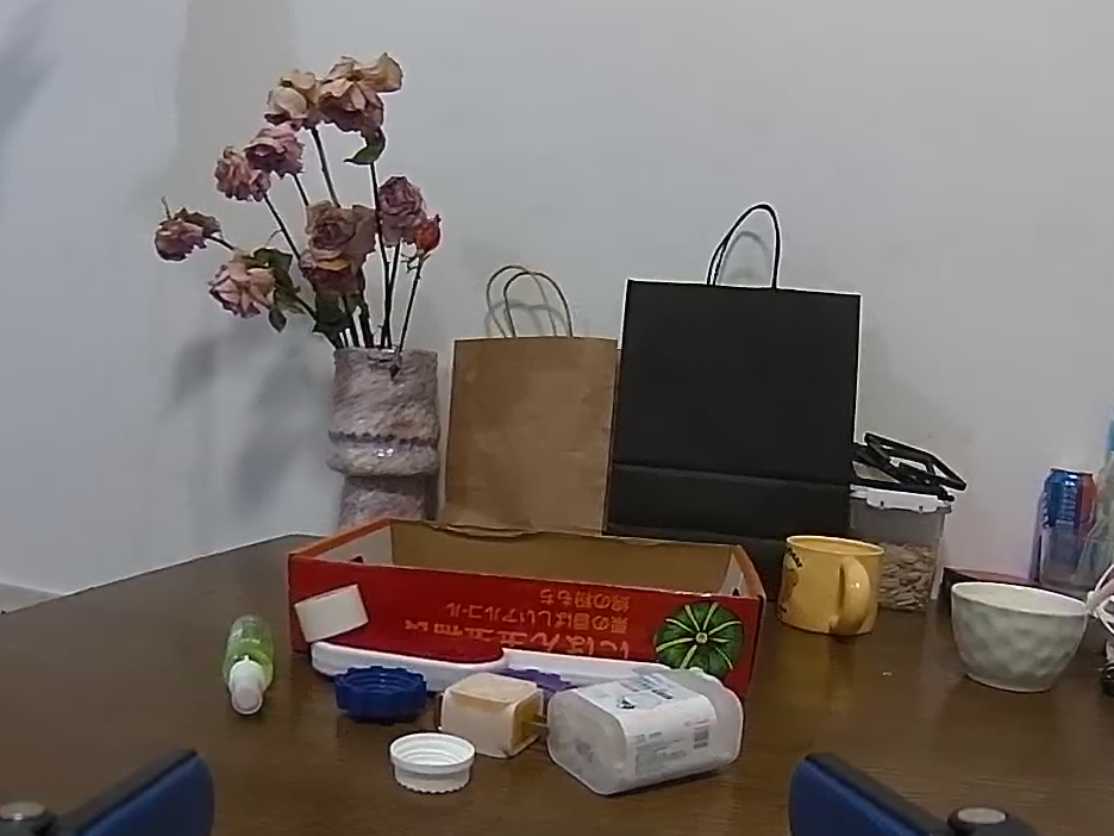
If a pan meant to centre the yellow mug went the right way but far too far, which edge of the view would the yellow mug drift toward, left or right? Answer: left
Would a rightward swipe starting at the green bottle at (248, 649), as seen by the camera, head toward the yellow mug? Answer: yes
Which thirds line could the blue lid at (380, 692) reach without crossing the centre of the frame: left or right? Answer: left
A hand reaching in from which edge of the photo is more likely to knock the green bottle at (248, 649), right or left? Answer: left
